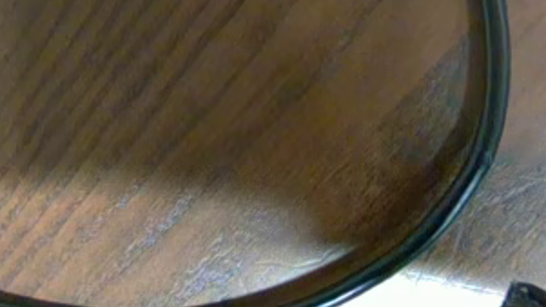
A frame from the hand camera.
(1) Could you work out the distance between the surface at 187,104 and the surface at 274,213? In m, please.
Solution: 0.032 m
(2) What's the depth of the surface at 274,213 in this frame? In m, please.
Solution: 0.135 m
(3) What distance separates the surface at 262,198 from the surface at 84,175? In m, please.
Solution: 0.044 m
